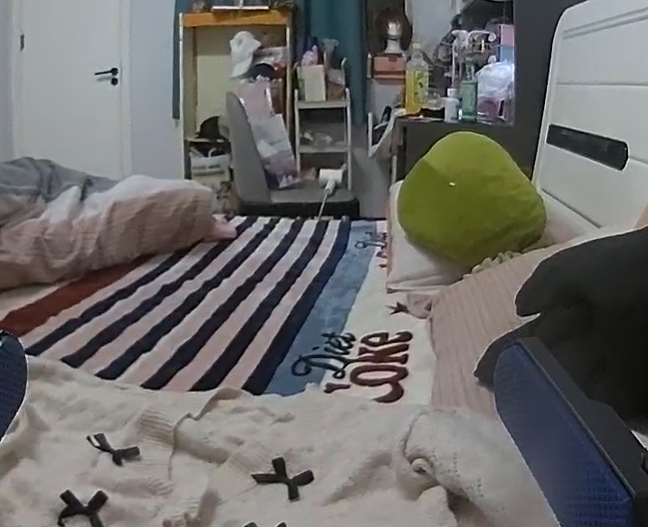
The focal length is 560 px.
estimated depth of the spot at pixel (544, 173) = 1512 millimetres
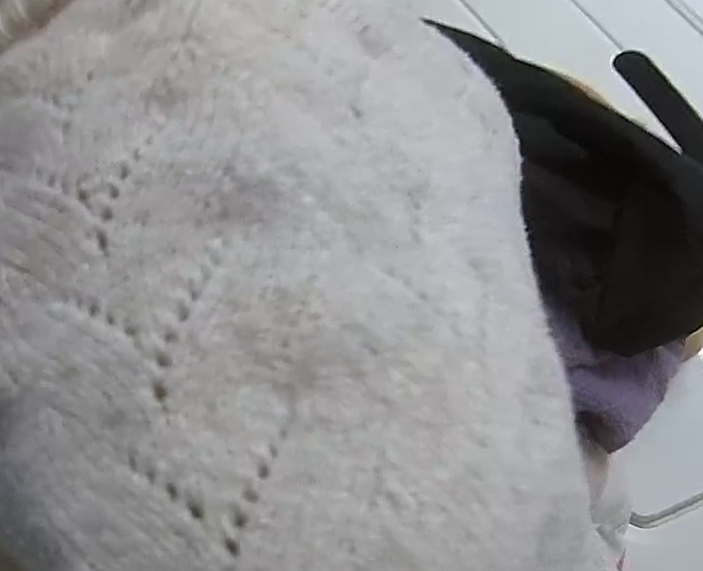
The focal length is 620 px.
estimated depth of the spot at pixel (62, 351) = 88 millimetres
